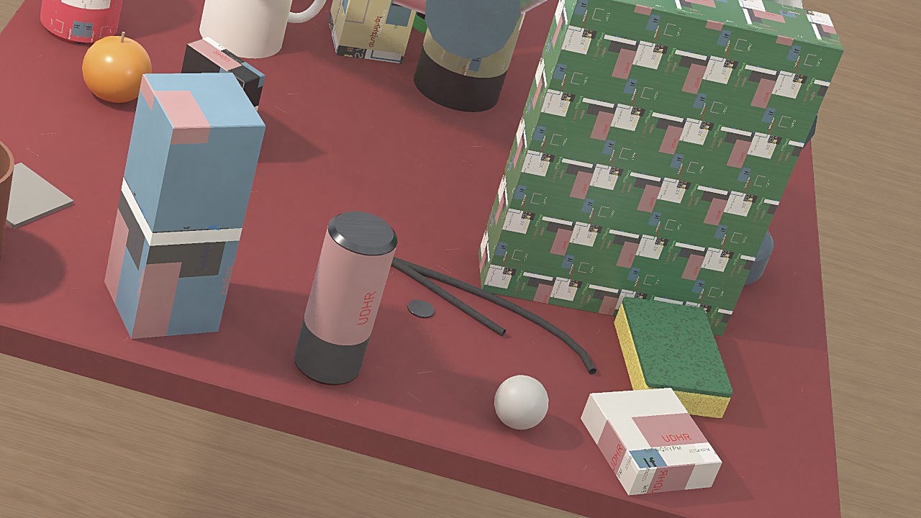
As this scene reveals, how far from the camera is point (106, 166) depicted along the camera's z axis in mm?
1604

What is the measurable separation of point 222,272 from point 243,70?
26.7 cm

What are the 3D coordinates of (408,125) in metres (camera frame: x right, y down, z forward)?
(-0.050, -0.128, 1.789)

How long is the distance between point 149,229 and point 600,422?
380 millimetres

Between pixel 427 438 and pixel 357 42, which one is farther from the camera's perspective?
pixel 357 42

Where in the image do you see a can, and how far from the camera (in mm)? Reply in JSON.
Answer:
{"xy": [345, 297], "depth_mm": 1388}

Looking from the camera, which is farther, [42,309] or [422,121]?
[422,121]

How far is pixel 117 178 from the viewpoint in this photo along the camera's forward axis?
1.59 metres

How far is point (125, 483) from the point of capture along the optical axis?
95.15 inches

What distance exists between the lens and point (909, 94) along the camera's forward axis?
396.9cm

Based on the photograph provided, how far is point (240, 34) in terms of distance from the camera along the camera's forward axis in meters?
1.80

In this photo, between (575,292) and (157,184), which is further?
(575,292)

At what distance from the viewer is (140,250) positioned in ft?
4.57

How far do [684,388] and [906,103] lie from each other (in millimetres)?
2572

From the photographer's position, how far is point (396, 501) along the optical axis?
99.31 inches

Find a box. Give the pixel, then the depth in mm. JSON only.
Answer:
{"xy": [650, 441], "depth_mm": 1441}

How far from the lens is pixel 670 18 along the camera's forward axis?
57.04 inches

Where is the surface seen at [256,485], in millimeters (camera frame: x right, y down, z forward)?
(-271, 301, 2477)

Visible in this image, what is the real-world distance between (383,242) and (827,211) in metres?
2.22
